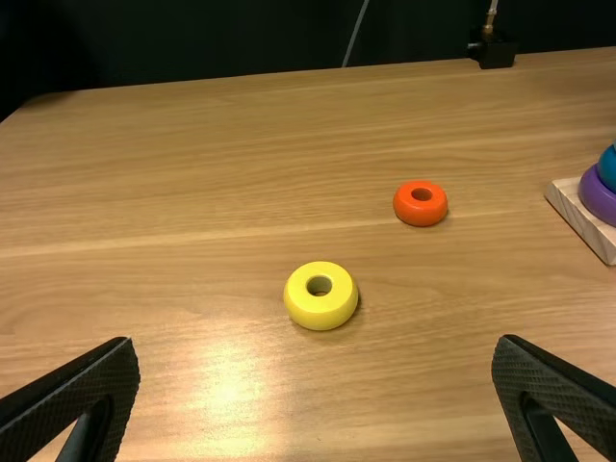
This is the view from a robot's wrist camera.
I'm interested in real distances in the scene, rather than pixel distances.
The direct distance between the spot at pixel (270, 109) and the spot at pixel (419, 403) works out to 0.387 meters.
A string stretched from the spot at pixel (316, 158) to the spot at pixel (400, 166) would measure 0.086 meters.
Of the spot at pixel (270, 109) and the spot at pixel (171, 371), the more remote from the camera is the spot at pixel (270, 109).
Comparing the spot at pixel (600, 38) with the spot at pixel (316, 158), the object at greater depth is the spot at pixel (600, 38).
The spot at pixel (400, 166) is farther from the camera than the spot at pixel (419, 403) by 0.166 meters.
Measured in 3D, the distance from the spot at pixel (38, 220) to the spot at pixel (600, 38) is 0.847 meters.
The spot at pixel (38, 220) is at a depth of 0.341 meters.
